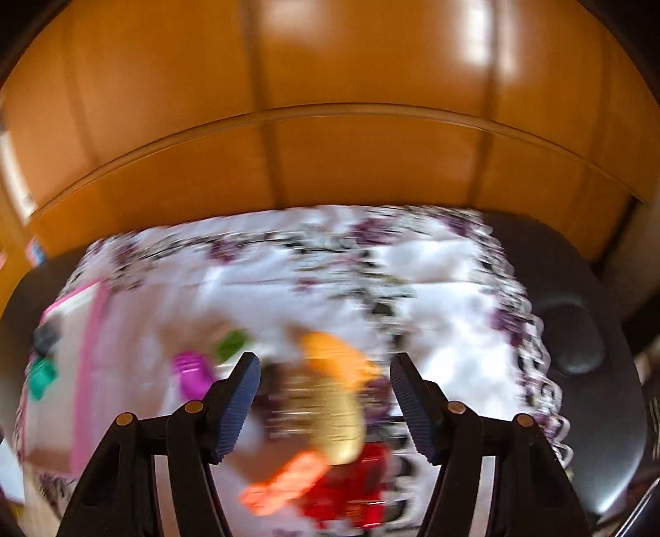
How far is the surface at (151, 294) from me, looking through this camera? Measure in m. 0.291m
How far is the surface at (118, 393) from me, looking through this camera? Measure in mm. 196mm
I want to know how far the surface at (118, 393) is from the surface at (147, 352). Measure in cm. 6.5cm
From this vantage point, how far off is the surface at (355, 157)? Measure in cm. 38.2cm
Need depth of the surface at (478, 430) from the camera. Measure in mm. 56mm
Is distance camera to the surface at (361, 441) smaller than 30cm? yes
